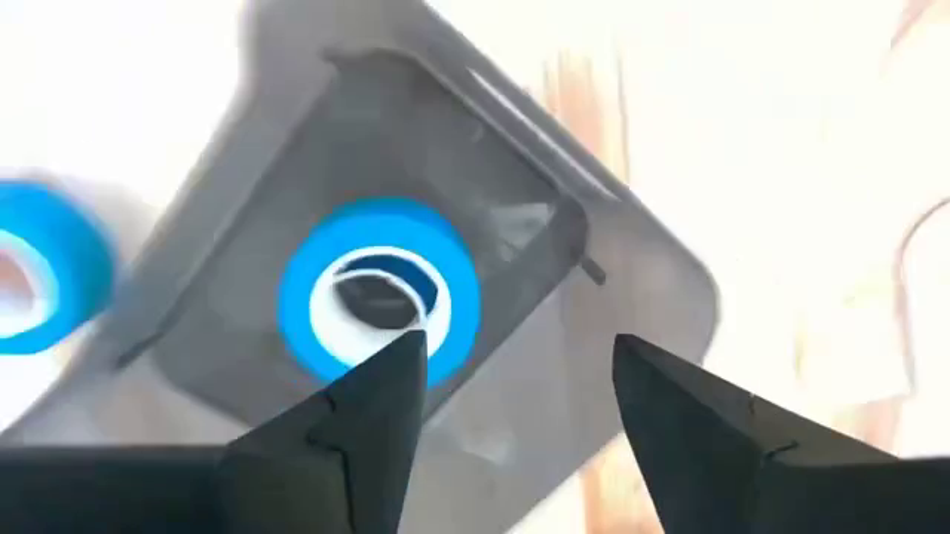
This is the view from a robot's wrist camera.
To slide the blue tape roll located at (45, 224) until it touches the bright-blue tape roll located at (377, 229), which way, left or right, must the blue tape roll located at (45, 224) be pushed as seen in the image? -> Right.
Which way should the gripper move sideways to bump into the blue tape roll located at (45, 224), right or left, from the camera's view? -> Left.
